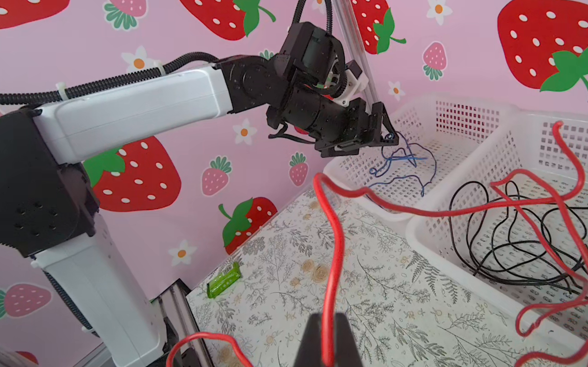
Which is the more distant of the spot at 22,156 and the spot at 198,149?
spot at 198,149

I'd like the distance from the camera to the spot at 116,229. In cm, please. Just the number.
70.6

Is distance camera to the spot at 123,203 smaller than 41 centimeters?
no

The spot at 263,284 is how far from the camera? In cm, please. Just the number.
66.2

Checking: how far is the spot at 29,30 from my camera right now? In cm, please. Just the number.
55.4

what is distance of the spot at 460,222 to the camera
In cm, please. Just the number.
48.7

